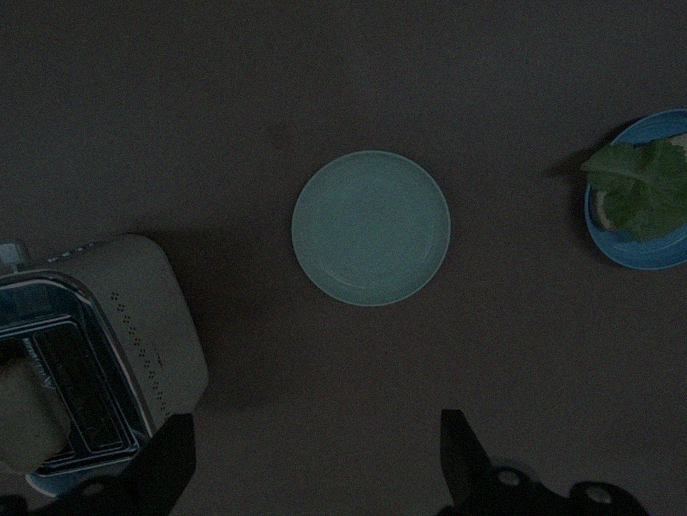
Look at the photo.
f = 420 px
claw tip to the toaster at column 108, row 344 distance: 31.5 centimeters
